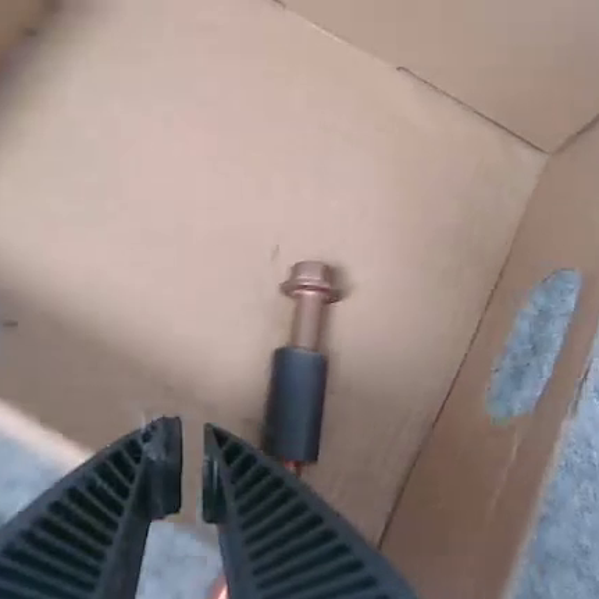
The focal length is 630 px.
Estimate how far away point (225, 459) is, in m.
0.120
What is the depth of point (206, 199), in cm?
22.1
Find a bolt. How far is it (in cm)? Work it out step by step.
Pixel: (312, 284)
Edge pixels: (289, 339), (323, 264)
Apparent span = sqrt((323 - 289)**2 + (339 - 264)**2) = 82 px
Actual span ~ 2.8 cm
Depth = focal length * actual span / apparent span = 630 * 2.8 / 82 = 21.5 cm
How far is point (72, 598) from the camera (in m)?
0.085
